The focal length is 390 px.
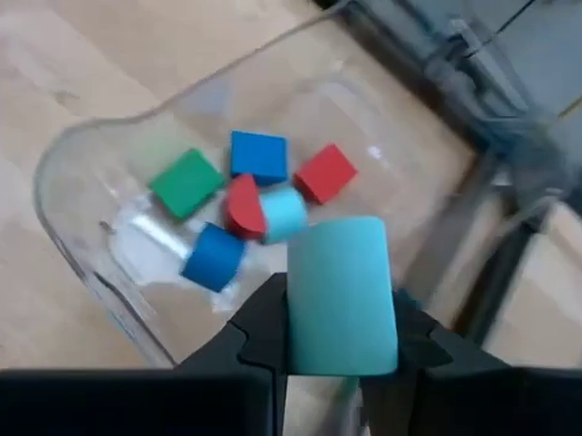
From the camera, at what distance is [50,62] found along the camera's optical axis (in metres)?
0.26

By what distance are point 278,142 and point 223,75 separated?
0.241ft

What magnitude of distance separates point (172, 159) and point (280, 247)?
3.79 inches

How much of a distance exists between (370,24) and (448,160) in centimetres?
13.3

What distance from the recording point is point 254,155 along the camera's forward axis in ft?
0.85

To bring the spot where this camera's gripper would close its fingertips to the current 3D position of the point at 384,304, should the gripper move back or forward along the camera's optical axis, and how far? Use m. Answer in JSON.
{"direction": "back", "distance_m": 0.034}

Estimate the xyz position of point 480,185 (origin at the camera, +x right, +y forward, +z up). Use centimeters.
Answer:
(15.7, 33.0, 2.7)

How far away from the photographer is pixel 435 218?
1.079ft

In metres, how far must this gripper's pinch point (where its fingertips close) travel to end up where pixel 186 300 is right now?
0.17

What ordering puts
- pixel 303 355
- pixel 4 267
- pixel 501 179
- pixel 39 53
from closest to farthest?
1. pixel 303 355
2. pixel 4 267
3. pixel 39 53
4. pixel 501 179

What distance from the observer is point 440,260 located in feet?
1.00

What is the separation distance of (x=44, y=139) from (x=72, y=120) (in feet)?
0.07

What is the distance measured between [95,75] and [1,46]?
0.187ft

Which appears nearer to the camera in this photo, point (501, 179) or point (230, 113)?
point (230, 113)

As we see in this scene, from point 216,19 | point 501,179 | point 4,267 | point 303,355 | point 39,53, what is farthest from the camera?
point 501,179

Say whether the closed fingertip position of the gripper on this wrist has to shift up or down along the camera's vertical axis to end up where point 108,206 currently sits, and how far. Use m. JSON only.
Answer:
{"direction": "up", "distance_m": 0.027}

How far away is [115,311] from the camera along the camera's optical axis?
0.778 feet

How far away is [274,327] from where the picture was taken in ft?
0.24

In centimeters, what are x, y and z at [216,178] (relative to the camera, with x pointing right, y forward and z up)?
(-4.7, 24.9, 2.5)

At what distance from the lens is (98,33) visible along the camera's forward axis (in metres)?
0.27

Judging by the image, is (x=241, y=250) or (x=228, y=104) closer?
(x=241, y=250)

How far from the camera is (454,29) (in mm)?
334

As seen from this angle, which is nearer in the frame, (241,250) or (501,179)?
(241,250)

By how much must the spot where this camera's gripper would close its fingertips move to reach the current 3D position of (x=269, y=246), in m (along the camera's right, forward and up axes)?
(-0.024, 0.168, -0.001)

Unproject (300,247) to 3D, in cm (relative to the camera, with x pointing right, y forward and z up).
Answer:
(0.2, 8.4, -0.6)

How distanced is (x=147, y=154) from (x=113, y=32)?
93 millimetres

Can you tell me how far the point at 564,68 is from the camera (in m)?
1.54
